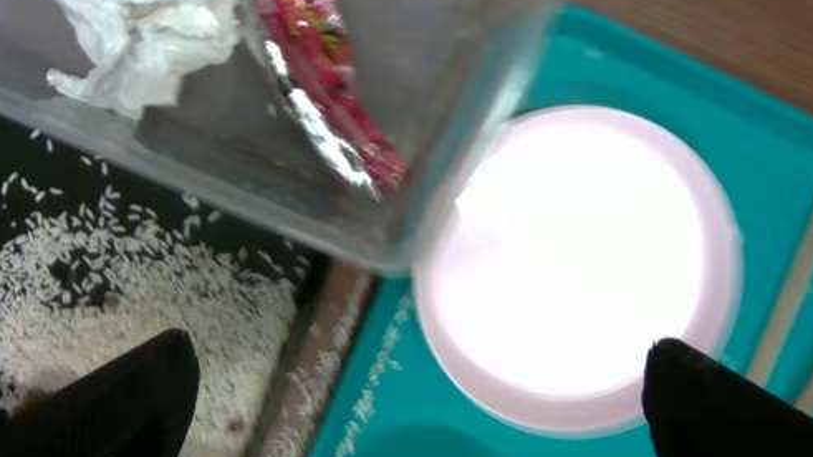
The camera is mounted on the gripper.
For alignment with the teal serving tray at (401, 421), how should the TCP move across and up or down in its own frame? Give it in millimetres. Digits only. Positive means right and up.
[-12, -202]

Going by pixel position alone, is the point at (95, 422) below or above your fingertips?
below

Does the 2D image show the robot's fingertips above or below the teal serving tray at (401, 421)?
above

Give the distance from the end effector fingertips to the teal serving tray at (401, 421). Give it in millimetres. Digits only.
250

